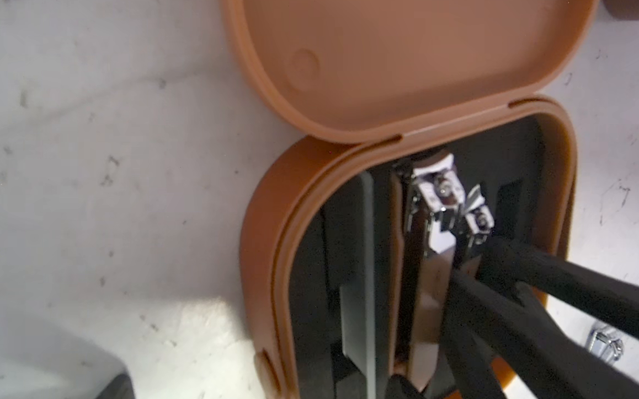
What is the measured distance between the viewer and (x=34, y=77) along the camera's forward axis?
60mm

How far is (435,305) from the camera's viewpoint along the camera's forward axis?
11.9cm

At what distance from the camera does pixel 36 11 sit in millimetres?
57

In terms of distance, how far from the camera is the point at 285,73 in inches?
3.04

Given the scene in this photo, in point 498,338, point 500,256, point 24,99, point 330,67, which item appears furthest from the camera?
point 500,256

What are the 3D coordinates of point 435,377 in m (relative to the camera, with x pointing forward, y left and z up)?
(0.140, -0.039, -0.058)

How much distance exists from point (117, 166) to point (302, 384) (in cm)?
7.2

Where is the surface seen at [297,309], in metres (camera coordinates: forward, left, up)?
(0.094, 0.006, -0.026)

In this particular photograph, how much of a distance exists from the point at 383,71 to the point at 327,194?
3.1 cm

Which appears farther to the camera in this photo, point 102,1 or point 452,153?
point 452,153

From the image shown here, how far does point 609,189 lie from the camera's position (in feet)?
0.642

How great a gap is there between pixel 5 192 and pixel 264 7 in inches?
2.37

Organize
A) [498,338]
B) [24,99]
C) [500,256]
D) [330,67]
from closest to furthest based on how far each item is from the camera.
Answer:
[24,99] → [330,67] → [498,338] → [500,256]

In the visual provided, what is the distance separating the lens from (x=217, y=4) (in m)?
0.072

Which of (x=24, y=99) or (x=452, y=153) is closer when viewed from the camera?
(x=24, y=99)

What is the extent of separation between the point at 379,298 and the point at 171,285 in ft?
0.183

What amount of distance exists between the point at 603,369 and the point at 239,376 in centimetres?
8.8

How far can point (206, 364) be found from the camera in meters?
0.103

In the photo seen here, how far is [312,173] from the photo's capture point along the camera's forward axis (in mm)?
83

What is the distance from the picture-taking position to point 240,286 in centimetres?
10.1

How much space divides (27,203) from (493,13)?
11.7cm

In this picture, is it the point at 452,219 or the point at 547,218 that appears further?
the point at 547,218

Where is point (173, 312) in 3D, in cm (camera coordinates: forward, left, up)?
(9.2, 3.8, -2.7)
